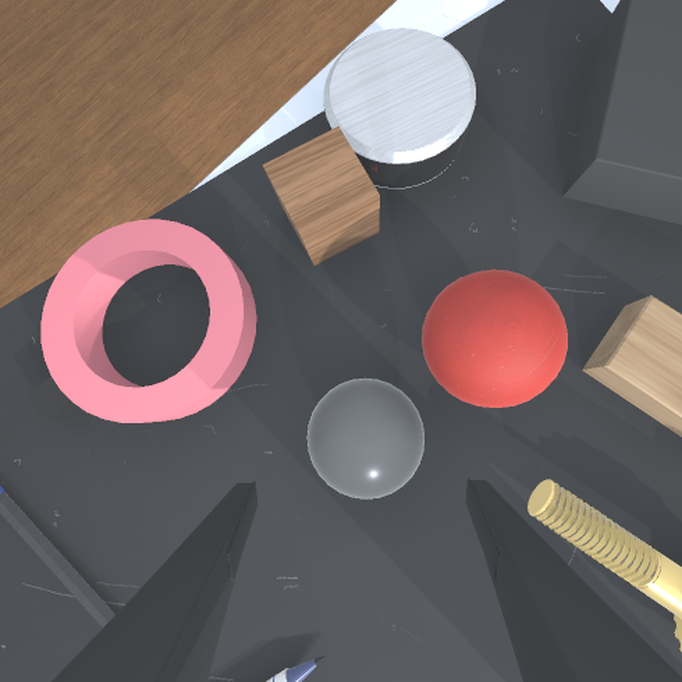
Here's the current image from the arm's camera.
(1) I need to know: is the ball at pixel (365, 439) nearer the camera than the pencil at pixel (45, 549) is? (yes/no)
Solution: yes
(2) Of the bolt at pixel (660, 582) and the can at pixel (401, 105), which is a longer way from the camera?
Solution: The can sits farther back.
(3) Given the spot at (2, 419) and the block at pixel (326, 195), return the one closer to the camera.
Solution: The nearer one is the block at pixel (326, 195).
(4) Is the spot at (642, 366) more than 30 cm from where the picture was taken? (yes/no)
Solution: no
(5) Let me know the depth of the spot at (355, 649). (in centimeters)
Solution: Estimated at 21.4 cm.
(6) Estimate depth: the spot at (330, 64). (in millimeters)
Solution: Around 270 mm.
